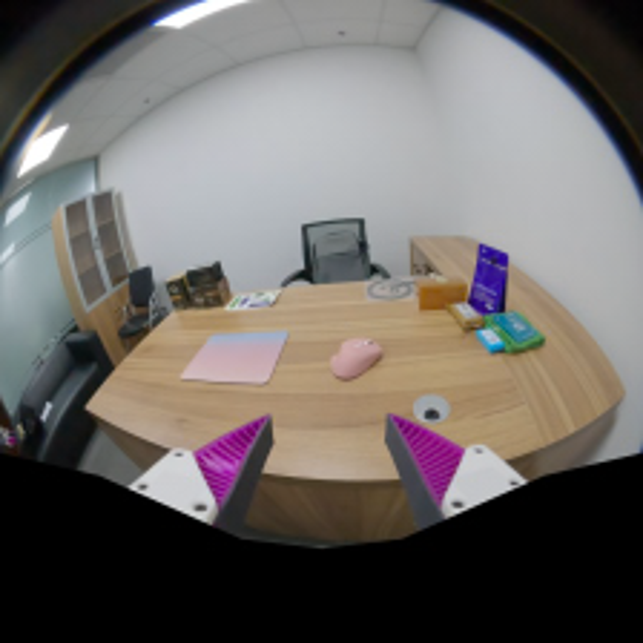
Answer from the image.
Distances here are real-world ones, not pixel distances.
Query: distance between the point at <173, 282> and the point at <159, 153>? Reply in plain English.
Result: I get 194.4 centimeters.
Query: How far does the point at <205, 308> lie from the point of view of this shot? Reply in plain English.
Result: I'd estimate 94.8 centimeters.
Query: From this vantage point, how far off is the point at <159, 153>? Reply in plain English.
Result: About 163.8 centimeters.
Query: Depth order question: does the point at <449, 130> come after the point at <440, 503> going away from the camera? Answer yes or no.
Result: Yes.
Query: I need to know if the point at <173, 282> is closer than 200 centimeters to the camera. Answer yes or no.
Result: Yes.
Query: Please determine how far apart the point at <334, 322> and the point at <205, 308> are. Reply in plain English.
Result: Around 56.8 centimeters.
